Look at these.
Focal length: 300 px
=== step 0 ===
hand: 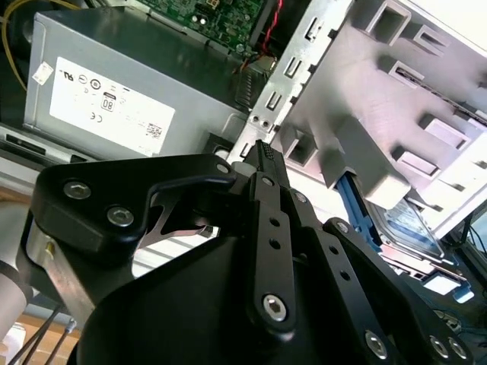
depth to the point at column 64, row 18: 7.3 inches
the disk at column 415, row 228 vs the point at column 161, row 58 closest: the point at column 161, row 58
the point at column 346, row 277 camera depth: 3.4 inches
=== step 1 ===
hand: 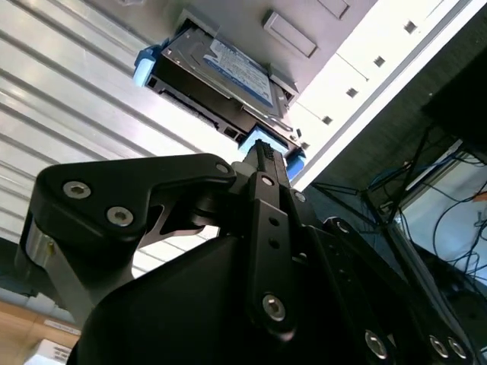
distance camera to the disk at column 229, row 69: 8.6 inches
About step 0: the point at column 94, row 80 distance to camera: 7.6 inches
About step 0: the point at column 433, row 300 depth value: 69.0 inches
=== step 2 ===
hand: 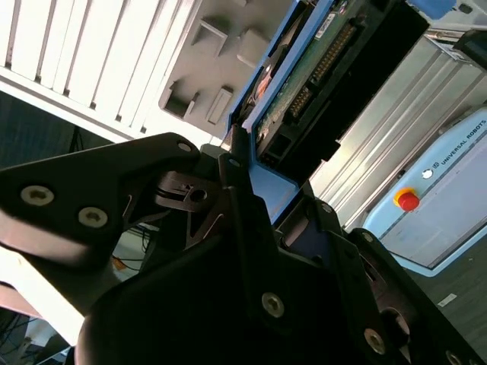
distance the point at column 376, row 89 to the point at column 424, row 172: 16.2 inches
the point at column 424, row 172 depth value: 18.2 inches
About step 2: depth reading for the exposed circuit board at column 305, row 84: 4.8 inches
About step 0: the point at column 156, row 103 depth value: 7.8 inches
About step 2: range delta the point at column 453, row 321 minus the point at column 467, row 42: 70.6 inches
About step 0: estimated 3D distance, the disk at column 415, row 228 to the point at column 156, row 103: 10.9 inches
